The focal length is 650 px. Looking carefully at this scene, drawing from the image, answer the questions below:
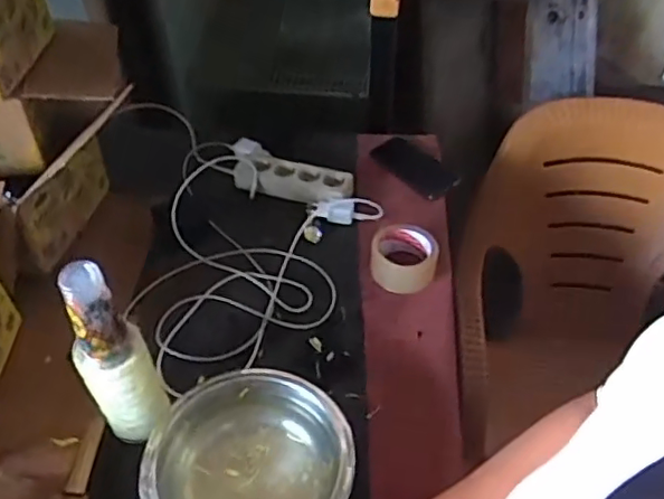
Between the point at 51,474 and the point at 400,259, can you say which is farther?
the point at 400,259

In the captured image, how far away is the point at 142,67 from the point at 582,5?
1116mm

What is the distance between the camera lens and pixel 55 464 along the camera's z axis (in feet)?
2.595

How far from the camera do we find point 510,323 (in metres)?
1.383

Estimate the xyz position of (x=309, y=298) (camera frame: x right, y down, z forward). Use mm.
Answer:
(-34, 72, 962)

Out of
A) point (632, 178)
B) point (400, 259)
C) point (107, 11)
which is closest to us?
point (400, 259)

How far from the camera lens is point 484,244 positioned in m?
1.343

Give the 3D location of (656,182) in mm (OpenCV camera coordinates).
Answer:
(653, -134, 1304)

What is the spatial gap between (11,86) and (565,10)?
132.7cm

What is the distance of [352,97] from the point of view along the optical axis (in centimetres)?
142.7

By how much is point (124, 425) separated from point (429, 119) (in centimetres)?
104.2

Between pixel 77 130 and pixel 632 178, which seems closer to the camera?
pixel 77 130

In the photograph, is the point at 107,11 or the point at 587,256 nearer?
the point at 107,11

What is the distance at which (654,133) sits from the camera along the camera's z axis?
50.64 inches

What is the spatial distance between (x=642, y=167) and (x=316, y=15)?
80.8cm

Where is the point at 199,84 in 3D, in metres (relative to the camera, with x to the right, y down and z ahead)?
(-0.265, -0.330, 1.297)

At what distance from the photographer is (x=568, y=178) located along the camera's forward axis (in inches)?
51.55

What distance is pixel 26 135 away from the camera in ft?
2.963

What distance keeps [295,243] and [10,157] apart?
436 mm

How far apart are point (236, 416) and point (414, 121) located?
935 mm

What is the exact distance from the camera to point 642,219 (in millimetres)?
1328

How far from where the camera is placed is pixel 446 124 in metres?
1.555

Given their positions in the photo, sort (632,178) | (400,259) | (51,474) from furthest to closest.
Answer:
1. (632,178)
2. (400,259)
3. (51,474)
